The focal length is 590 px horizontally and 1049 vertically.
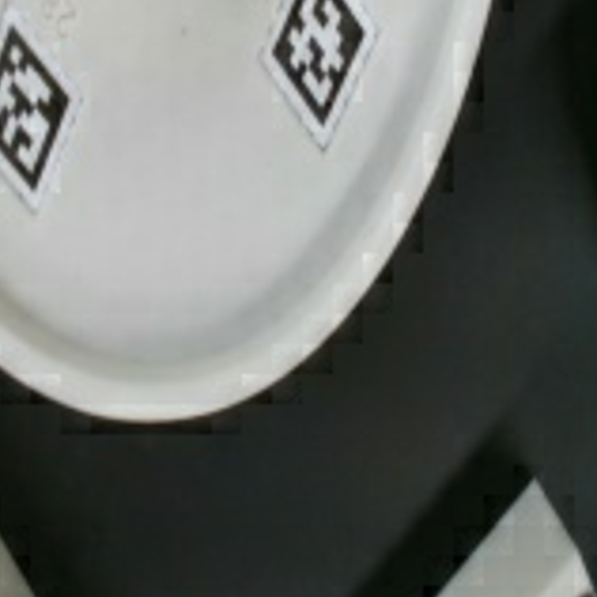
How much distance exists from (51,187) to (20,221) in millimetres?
11

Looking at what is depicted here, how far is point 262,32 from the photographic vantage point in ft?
0.578

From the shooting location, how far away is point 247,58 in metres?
0.177

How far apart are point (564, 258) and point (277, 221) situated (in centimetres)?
9.4

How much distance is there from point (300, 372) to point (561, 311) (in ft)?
0.284

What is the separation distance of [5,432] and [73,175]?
0.177 ft

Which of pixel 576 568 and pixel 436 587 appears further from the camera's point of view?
pixel 436 587

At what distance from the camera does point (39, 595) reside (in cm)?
19.8

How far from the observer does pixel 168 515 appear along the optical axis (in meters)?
0.198

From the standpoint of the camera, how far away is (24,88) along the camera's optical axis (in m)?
0.173

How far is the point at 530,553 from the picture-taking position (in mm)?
190

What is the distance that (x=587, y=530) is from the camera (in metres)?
0.213

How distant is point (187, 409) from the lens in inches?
7.31

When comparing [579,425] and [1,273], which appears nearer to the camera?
[1,273]

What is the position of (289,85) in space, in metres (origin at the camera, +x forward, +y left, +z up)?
(0.179, 0.003, 0.036)

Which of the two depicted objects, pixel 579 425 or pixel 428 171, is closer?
pixel 428 171

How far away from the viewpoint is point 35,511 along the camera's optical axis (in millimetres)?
194

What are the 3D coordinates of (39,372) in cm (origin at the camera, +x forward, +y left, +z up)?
(18.4, 8.1, -1.3)

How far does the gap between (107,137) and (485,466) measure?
0.451ft

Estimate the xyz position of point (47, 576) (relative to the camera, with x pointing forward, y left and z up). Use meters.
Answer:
(0.197, 0.085, -0.053)
